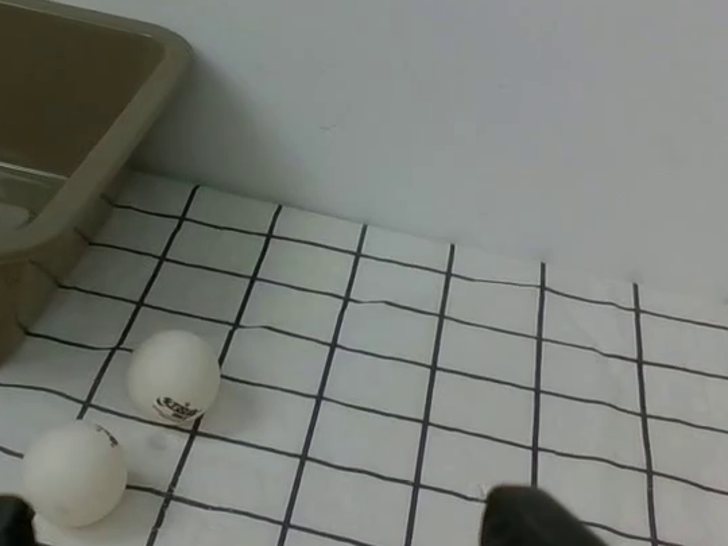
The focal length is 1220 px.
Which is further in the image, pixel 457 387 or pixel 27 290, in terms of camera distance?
pixel 457 387

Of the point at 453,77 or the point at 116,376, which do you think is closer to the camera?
the point at 116,376

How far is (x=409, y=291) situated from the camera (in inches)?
25.16

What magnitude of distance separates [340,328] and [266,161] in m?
0.13

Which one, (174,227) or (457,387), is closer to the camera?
(457,387)

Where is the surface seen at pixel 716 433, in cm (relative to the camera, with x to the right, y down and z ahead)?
(15.9, 7.3, 58.2)

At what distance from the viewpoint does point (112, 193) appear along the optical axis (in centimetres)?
66.0

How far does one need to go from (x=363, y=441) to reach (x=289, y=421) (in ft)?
0.11

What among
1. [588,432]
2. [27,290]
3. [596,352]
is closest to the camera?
[27,290]

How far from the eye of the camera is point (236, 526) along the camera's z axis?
0.48 metres

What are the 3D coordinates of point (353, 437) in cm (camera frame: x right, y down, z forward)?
(-0.5, 7.2, 54.0)

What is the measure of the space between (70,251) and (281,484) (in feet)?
0.55

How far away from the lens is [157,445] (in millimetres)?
514

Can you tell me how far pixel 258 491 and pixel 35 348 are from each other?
0.430 ft

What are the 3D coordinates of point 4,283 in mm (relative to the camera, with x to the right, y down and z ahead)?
(-149, 5, 497)

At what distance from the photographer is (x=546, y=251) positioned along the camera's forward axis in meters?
0.68

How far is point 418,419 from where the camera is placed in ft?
1.82

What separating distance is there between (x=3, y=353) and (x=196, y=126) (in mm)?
196

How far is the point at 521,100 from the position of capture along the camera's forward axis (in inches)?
24.88

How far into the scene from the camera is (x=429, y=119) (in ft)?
2.12

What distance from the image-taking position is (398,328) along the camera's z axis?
2.002 feet

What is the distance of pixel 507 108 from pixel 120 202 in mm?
214

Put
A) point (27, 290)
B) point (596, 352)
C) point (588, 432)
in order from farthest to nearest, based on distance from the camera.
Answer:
1. point (596, 352)
2. point (588, 432)
3. point (27, 290)
